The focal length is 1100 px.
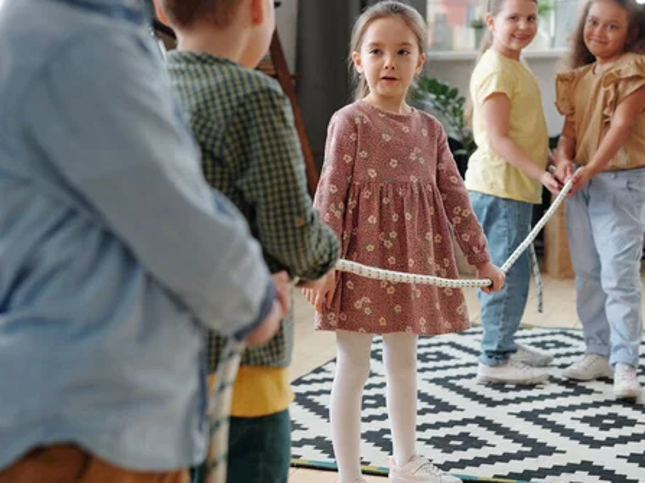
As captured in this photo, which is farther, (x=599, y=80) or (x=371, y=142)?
(x=599, y=80)

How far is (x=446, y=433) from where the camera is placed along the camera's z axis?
250 cm

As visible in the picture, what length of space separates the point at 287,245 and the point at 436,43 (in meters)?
4.48

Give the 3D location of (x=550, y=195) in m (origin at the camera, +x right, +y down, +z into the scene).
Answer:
(1.03, -0.21, 4.97)

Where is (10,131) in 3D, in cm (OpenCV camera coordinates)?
(-23, -8, 84)

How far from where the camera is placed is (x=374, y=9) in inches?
82.5

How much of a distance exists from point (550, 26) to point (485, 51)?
7.39 ft

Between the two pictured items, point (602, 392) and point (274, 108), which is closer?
point (274, 108)

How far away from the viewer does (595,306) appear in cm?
305

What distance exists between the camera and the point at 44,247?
33.2 inches

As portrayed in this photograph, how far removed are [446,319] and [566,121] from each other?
1225 millimetres

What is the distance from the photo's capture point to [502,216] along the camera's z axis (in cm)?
297

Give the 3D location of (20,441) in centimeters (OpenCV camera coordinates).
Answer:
(-23, 15, 85)

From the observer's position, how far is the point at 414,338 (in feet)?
6.73

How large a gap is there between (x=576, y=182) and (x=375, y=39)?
1023mm

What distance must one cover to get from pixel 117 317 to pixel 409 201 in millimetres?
1218

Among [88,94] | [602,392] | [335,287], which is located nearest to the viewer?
[88,94]

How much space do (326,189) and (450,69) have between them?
141 inches

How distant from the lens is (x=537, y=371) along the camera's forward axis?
2957mm

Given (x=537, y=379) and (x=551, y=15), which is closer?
(x=537, y=379)

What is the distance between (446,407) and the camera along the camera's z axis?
2.73m

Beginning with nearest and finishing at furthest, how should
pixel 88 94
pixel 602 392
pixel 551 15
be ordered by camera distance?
1. pixel 88 94
2. pixel 602 392
3. pixel 551 15

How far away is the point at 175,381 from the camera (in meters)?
0.89
